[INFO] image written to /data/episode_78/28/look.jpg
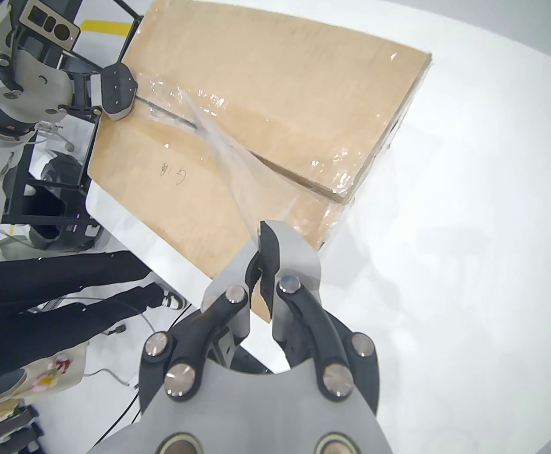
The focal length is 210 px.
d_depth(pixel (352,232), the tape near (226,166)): 12.1 cm
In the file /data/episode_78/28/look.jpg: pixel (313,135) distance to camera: 17.0 cm
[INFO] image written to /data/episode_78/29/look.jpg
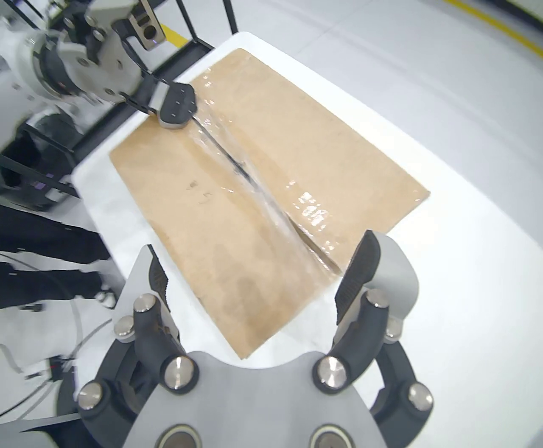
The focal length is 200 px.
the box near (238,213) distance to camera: 22.0 cm
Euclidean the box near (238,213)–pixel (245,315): 10.0 cm
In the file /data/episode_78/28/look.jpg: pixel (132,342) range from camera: 110.1 cm
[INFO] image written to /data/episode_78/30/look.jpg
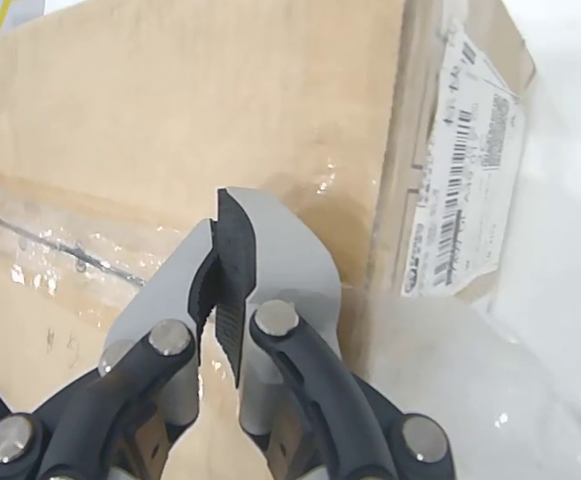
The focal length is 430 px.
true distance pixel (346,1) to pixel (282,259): 6.5 cm
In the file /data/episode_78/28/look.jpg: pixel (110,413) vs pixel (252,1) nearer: pixel (252,1)
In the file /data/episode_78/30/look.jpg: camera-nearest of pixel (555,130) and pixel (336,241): pixel (336,241)
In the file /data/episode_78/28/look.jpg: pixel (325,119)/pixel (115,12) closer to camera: pixel (325,119)
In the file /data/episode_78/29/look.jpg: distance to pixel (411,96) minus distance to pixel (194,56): 27.2 cm
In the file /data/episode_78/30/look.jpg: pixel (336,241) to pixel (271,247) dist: 2.5 cm
